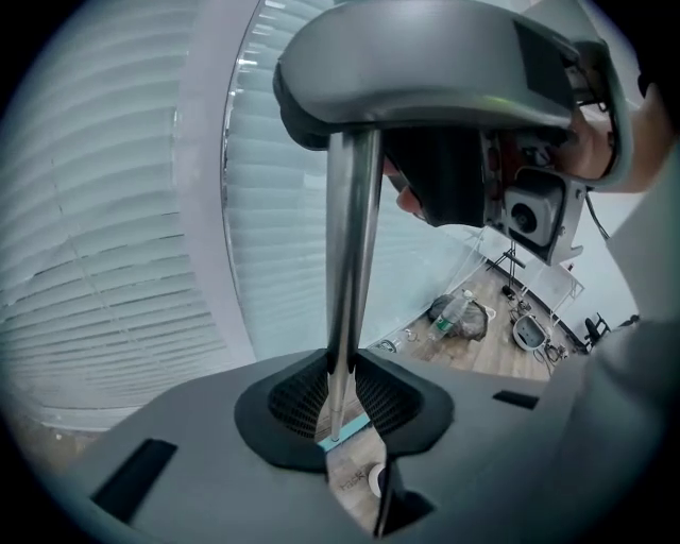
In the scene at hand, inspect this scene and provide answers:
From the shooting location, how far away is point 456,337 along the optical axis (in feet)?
2.707

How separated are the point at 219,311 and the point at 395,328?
744mm

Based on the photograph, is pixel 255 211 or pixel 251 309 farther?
pixel 251 309

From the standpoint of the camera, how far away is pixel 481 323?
662 mm

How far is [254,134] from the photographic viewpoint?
101 millimetres

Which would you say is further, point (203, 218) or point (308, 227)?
point (308, 227)

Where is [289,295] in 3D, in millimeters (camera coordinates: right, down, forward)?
(-78, 36, 233)

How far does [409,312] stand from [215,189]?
0.848m

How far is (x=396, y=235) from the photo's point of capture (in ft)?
1.041

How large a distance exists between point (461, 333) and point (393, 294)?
587mm

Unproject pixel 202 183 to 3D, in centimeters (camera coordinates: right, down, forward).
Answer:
(-10.5, -6.7, 8.9)

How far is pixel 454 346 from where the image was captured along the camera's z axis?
762mm

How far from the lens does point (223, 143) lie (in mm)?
84

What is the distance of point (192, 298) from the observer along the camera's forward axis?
13.6 cm

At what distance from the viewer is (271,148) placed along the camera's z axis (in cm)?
11.7

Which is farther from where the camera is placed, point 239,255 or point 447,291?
point 447,291

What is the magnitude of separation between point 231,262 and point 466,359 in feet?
3.620
